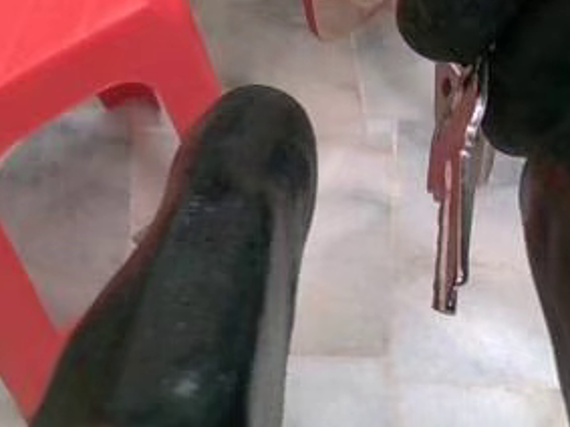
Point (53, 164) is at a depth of 111.8 centimeters.
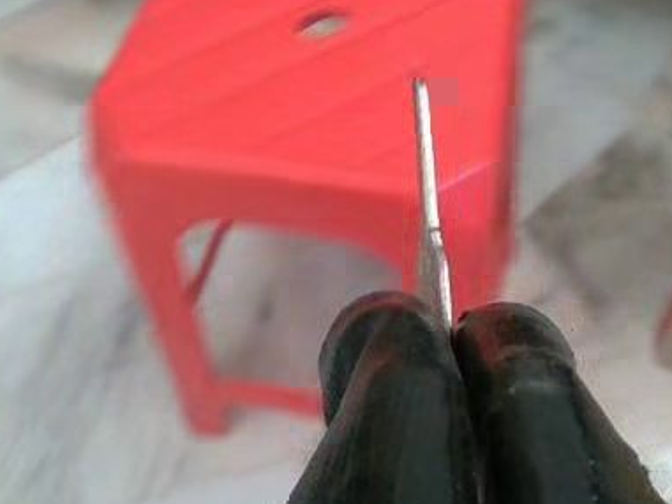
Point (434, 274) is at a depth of 11.1 centimeters.
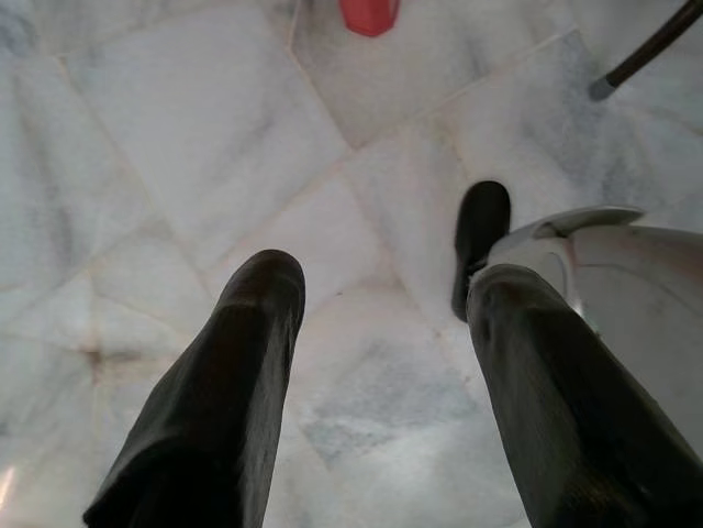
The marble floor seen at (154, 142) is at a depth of 63.5 centimeters.
